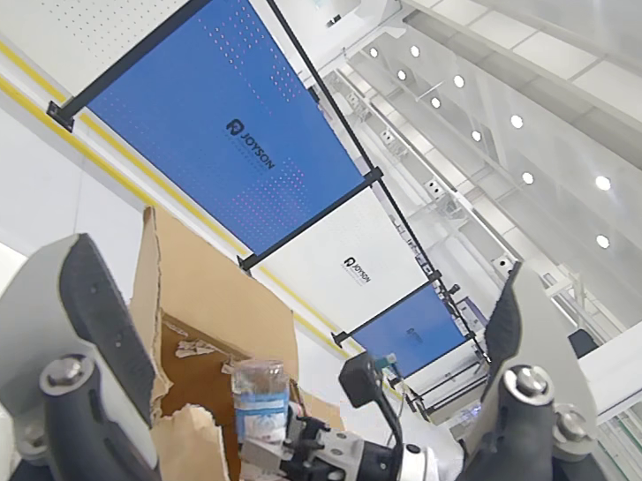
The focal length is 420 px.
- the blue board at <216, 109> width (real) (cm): 91.3
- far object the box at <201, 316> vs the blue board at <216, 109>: blue board
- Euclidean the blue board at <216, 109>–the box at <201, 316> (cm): 194.9
